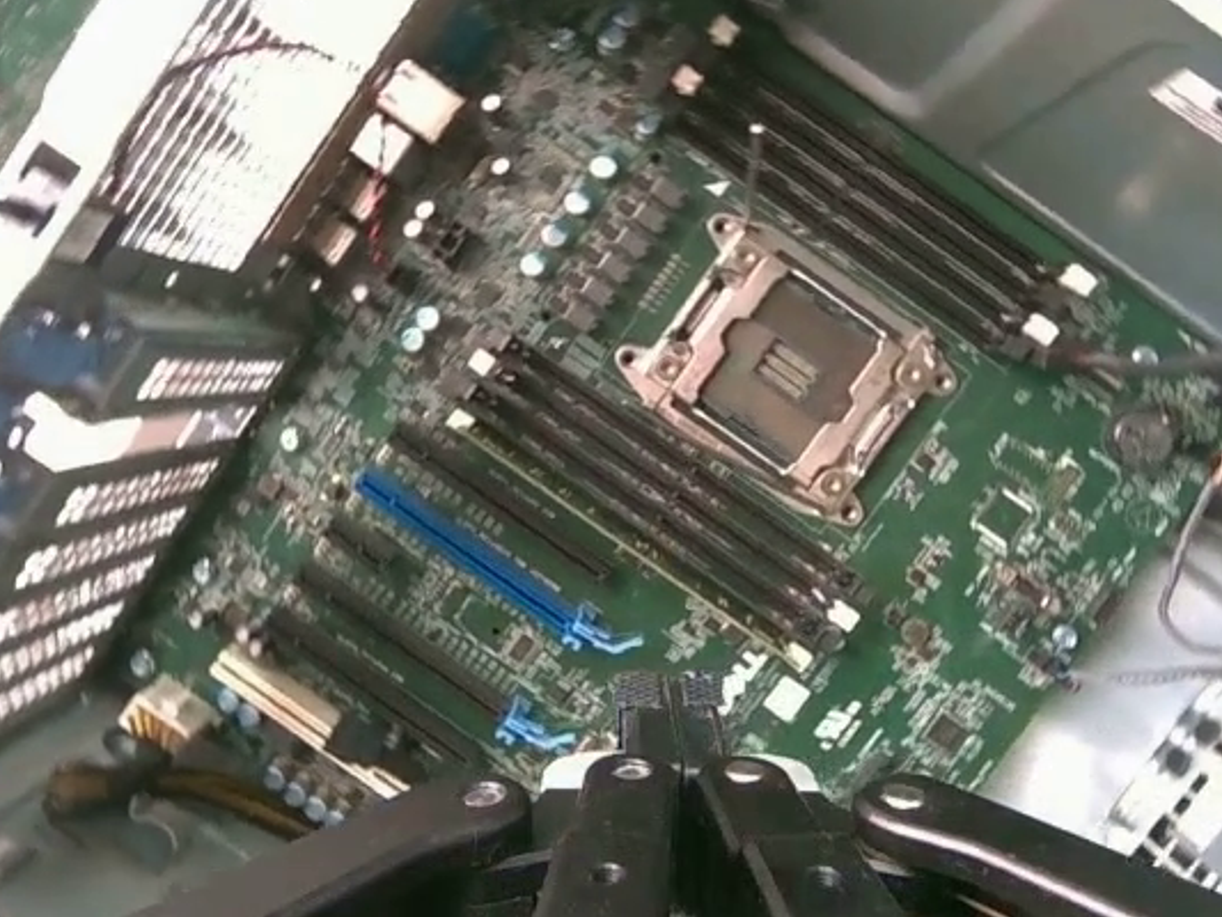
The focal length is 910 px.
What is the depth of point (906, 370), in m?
0.31
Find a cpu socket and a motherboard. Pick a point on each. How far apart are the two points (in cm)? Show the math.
Cpu socket: pixel (782, 367), depth ≈ 31.3 cm
Motherboard: pixel (675, 383), depth ≈ 31.1 cm
Difference across the image ≈ 3.8 cm
Depth difference = 31.3 − 31.1 = 0.2 cm
Straight-line distance = √(difference across the image² + depth difference²) = √(3.8² + 0.2²) = 3.8 cm
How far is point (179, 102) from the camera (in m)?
0.20
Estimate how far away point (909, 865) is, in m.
0.09
